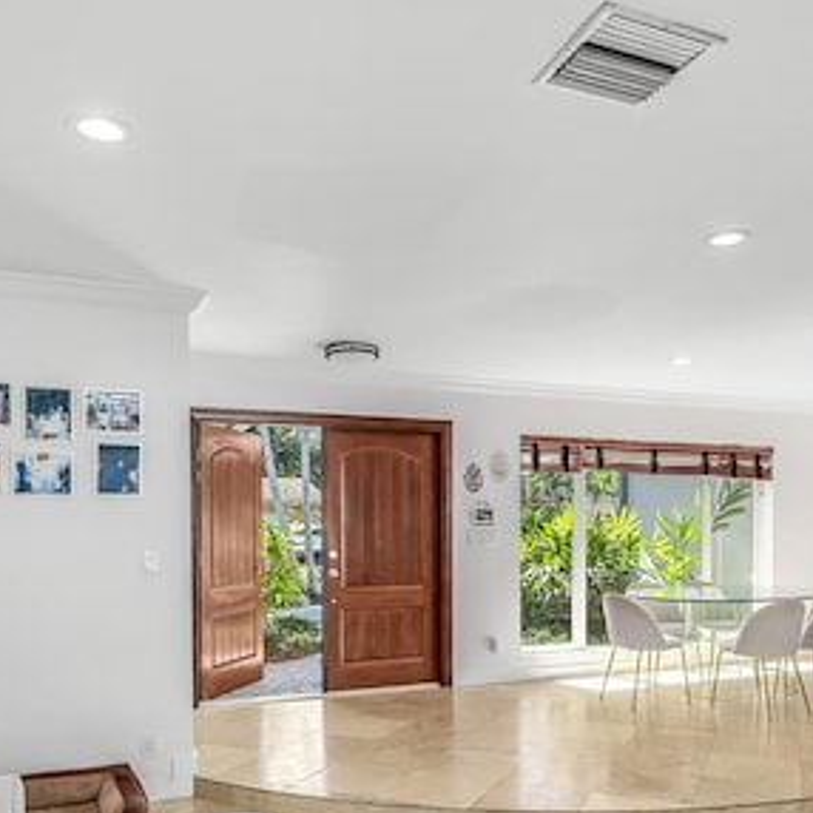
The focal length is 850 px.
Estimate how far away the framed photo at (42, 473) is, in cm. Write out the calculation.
Edge pixels: (12, 473), (72, 473)
Actual span ≈ 26.9 cm
Span in pixels = 72 - 12 = 60 px
Depth = focal length * actual span / span in pixels = 850 * 26.9 / 60 = 381.1 cm
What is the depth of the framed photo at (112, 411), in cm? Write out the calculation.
Edge pixels: (84, 411), (141, 411)
Actual span ≈ 26.2 cm
Span in pixels = 141 - 84 = 57 px
Depth = focal length * actual span / span in pixels = 850 * 26.2 / 57 = 390.7 cm
